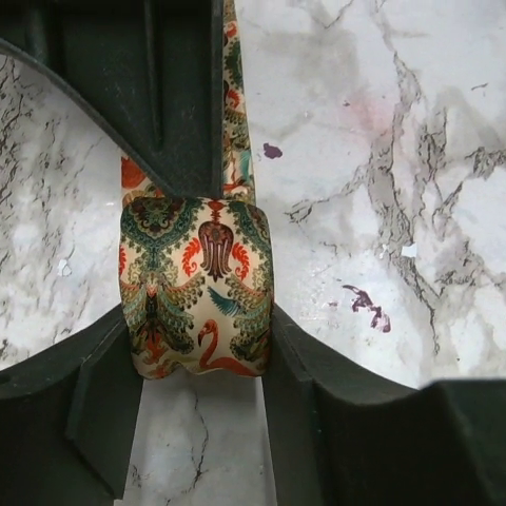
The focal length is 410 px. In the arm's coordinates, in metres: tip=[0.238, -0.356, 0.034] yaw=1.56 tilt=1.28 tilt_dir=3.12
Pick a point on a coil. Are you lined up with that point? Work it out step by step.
Coil: pixel (194, 285)
Going straight down, the gripper lands at: (200, 310)
Offset right in the image: about -0.002 m
Offset up in the image: about -0.004 m
Image right, in the arm's axes = (cos(yaw), sin(yaw)) = (cos(1.56), sin(1.56)) = (0.011, 1.000)
Image up, in the arm's axes = (-sin(yaw), cos(yaw)) = (-1.000, 0.011)
Move = offset right * image right + offset up * image up = -0.002 * (0.011, 1.000) + (-0.004) * (-1.000, 0.011) = (0.004, -0.002) m
Target = tip + move = (0.238, -0.356) + (0.004, -0.002) = (0.242, -0.358) m
Length of the move = sqrt(0.004^2 + (-0.002)^2) = 0.004 m
Lined up (within 0.02 m)? 0.004 < 0.02, so yes
